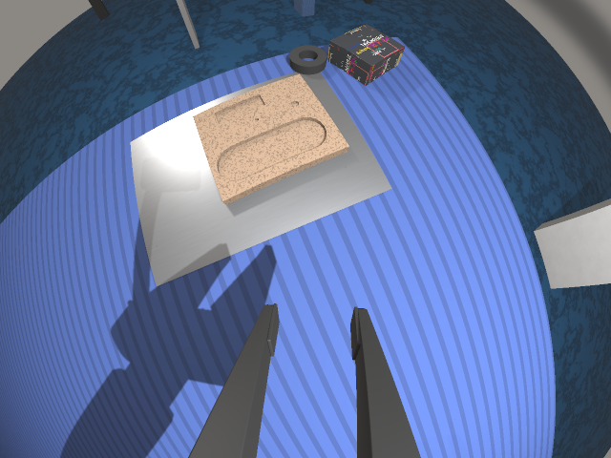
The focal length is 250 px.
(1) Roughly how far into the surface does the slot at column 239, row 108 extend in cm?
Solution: 0.6 centimetres
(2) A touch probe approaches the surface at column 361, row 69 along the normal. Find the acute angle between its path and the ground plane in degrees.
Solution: 0°
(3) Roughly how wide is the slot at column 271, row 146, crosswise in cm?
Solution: 5.4 centimetres
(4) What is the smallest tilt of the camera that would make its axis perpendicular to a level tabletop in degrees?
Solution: 12°
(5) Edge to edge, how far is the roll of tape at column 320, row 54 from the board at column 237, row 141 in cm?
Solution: 1.7 centimetres
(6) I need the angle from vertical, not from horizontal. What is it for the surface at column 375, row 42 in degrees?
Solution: 90°
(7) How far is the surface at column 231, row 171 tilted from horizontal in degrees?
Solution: 0°
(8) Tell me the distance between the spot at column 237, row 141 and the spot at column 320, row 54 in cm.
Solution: 21.4 centimetres
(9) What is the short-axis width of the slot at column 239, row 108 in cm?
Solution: 2.5 centimetres
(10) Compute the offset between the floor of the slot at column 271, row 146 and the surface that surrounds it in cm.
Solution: 0.7 centimetres
